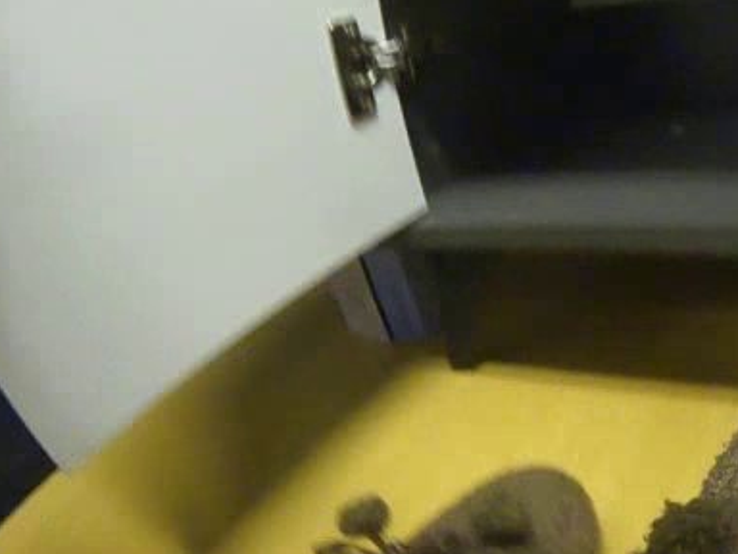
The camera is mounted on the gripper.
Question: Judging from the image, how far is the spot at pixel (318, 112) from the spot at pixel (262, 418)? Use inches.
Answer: I'd say 10.5in.

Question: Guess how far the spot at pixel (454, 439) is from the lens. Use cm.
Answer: The spot at pixel (454, 439) sits about 34.8cm away.

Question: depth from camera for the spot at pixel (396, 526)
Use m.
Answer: Its depth is about 0.299m.

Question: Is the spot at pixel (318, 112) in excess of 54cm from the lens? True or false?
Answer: false

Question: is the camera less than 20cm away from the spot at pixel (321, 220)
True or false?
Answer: false

